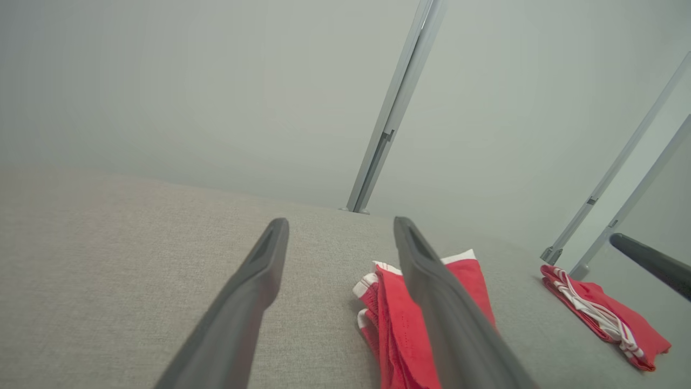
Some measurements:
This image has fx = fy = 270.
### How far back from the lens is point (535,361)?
That's 28.2 centimeters.

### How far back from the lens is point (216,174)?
That's 67.5 centimeters.

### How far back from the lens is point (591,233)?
That's 98.6 centimeters.

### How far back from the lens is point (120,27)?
That's 49.9 centimeters.

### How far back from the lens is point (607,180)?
That's 97.7 centimeters.

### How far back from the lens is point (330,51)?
That's 62.5 centimeters.

